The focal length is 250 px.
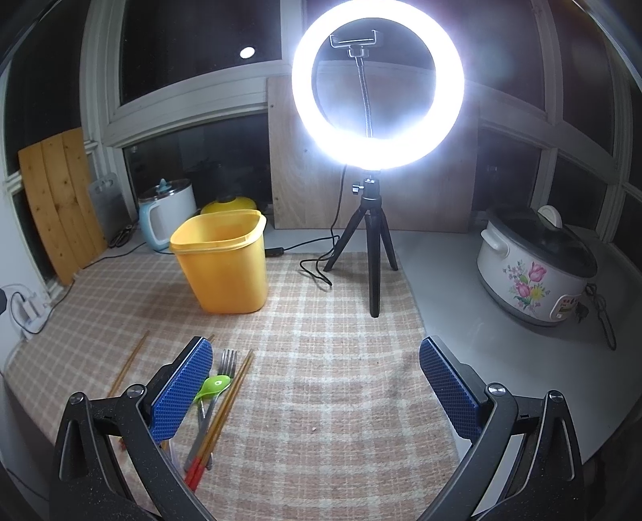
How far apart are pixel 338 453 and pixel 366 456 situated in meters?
0.03

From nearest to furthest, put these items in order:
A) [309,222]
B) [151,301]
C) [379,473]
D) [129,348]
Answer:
[379,473] → [129,348] → [151,301] → [309,222]

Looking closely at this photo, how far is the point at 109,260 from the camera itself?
0.56 meters

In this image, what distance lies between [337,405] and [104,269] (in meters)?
0.71

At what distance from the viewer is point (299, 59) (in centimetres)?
28.2

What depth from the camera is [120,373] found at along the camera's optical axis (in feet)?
0.89

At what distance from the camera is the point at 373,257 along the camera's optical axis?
1.206 feet

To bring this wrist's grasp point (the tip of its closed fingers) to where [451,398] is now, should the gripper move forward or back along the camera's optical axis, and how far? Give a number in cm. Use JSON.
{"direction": "back", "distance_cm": 5.8}

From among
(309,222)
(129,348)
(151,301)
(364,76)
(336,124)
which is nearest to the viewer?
(364,76)

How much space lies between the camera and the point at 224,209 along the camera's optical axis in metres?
0.55

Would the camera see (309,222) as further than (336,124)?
Yes

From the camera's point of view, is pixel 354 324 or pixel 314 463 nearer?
pixel 314 463

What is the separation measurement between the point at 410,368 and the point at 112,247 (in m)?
0.91

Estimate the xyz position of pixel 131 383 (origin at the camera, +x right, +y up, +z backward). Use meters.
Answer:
(-0.279, -0.176, -0.263)

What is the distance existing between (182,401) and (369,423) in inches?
9.29

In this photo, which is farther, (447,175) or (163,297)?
(447,175)

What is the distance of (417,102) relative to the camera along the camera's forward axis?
47.6 centimetres

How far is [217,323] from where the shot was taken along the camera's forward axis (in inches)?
14.85

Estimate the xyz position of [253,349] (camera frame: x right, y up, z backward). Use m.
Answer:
(-0.092, -0.120, -0.336)

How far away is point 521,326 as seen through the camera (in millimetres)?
331

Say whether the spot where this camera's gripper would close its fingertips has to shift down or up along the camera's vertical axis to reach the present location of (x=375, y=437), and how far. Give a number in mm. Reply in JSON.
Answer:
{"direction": "down", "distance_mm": 154}

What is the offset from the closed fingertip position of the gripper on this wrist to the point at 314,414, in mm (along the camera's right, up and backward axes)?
(-4, -137, -122)

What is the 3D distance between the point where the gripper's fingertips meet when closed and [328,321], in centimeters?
25.7

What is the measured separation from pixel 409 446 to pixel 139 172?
3.442 ft

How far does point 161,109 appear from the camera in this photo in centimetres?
51.5

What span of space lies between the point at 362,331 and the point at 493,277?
26.6cm

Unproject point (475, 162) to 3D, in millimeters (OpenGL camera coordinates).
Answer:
(433, 283, -531)
